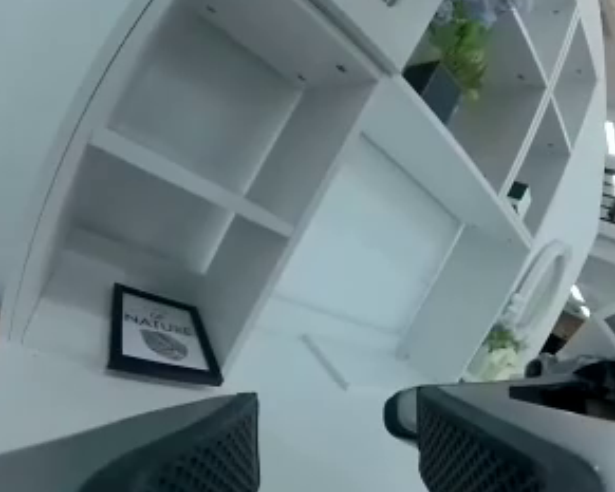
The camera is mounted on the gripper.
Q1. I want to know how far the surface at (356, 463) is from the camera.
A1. 16.9 in.

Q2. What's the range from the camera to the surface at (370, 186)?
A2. 30.4 in.

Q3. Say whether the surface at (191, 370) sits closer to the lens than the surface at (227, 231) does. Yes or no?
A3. Yes.

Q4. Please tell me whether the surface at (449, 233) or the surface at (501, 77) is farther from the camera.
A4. The surface at (449, 233).

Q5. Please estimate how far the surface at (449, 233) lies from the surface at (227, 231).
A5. 28.6 in.

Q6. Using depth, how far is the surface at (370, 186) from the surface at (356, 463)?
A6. 23.5 in.

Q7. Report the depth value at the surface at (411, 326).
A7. 40.3 in.

